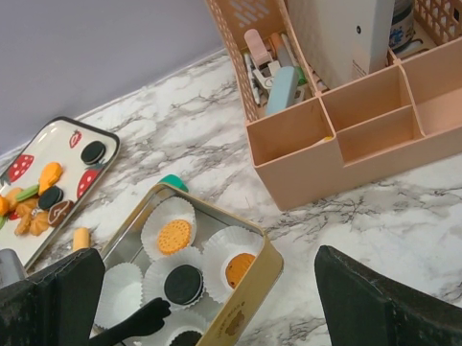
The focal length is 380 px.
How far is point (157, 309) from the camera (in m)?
0.37
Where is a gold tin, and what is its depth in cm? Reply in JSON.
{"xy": [236, 332], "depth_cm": 37.2}
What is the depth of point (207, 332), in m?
0.34
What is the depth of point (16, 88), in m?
0.71
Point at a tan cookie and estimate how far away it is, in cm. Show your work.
Position in the image: (173, 236)
Edges: (157, 245), (192, 226)
Span in the image = sqrt((192 - 157)^2 + (245 - 226)^2) = 40 px
Real span ≈ 5.0 cm
Distance = focal length * real span / span in the image = 380 * 5.0 / 40 = 47.5 cm
